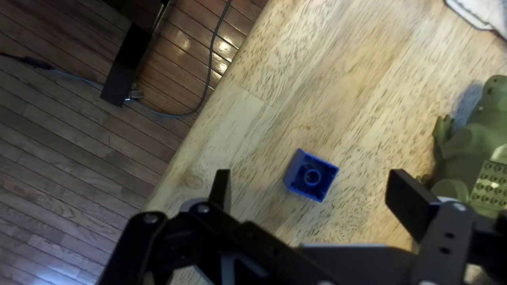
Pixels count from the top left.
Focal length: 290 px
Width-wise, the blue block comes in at 3.6 cm.
